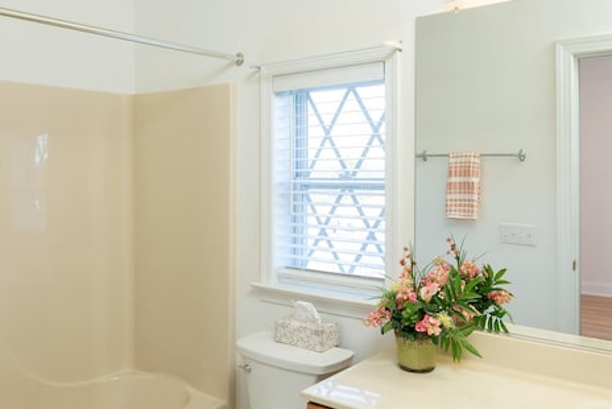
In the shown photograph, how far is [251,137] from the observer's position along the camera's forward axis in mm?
2547

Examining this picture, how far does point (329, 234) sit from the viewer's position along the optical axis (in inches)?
92.4

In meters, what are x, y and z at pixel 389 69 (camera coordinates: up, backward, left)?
(0.51, -2.04, -0.32)

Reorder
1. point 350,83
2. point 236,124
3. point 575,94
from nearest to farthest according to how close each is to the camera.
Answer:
point 575,94 < point 350,83 < point 236,124

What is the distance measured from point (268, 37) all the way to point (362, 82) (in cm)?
56

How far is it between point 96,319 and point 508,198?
2.24 metres

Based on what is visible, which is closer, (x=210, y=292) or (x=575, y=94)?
(x=575, y=94)

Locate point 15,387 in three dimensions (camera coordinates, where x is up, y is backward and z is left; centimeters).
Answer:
(-86, -266, 137)

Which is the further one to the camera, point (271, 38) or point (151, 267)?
point (151, 267)

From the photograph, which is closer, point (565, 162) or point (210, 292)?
point (565, 162)

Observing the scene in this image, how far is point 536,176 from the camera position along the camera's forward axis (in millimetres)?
1786

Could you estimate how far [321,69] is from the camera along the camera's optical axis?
2249 mm

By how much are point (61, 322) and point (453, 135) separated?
2.17 m

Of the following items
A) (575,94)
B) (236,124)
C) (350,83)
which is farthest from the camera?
(236,124)

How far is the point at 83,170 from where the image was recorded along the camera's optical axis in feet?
9.58

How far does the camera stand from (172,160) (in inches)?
114

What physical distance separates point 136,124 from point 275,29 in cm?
109

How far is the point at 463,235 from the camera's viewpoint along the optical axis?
6.33ft

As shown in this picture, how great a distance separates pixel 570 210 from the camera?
174 centimetres

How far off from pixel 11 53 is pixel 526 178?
2.37 m

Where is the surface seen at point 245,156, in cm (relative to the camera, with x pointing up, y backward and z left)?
(23, -257, 28)

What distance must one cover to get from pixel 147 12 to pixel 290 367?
2089 mm

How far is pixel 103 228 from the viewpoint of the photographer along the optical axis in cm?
302
